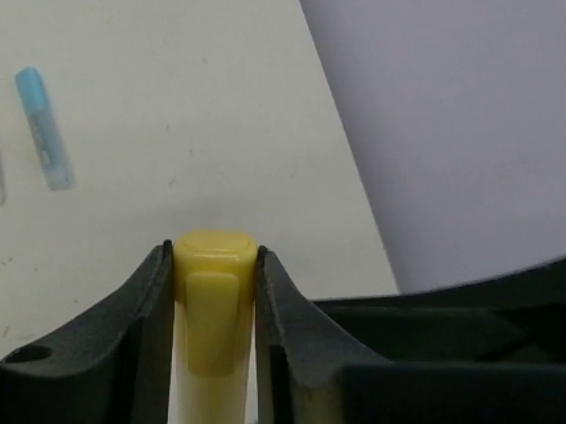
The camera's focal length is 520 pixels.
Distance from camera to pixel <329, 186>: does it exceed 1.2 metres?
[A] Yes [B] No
[B]
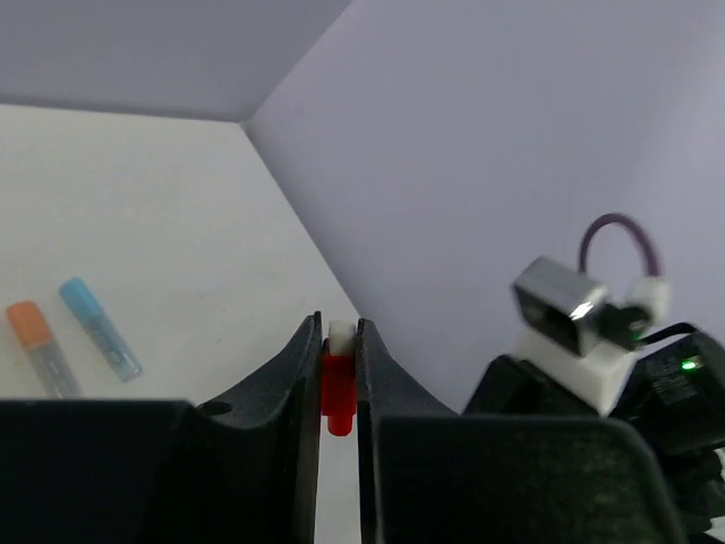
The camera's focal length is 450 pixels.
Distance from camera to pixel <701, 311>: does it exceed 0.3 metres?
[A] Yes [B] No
[A]
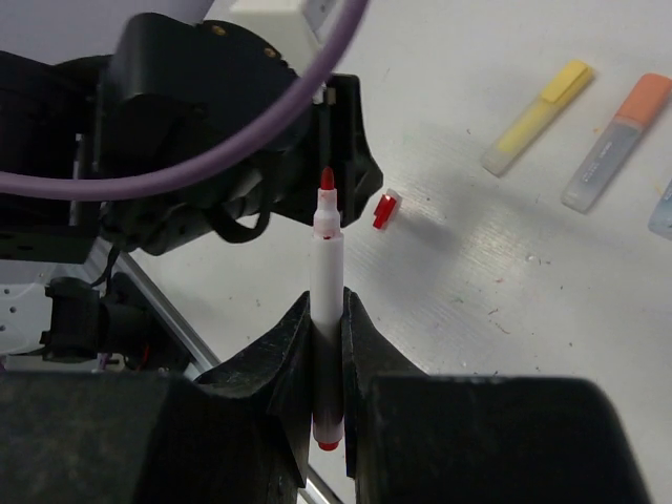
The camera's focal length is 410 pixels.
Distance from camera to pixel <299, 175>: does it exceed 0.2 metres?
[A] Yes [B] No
[A]
